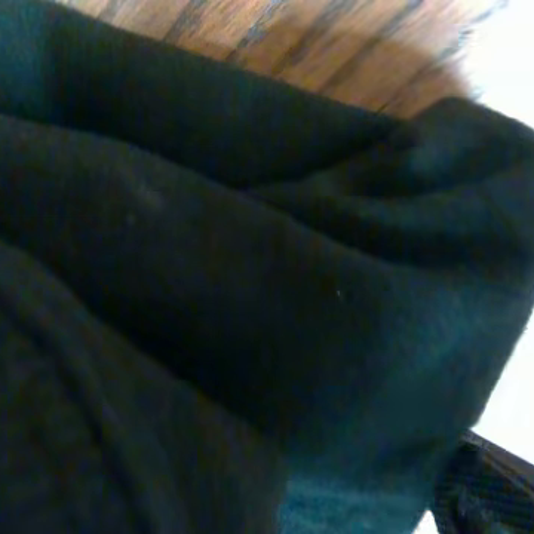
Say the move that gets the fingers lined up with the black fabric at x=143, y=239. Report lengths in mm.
Left by 7 millimetres; up by 46 millimetres.

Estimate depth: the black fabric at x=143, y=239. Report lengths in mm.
67 millimetres.

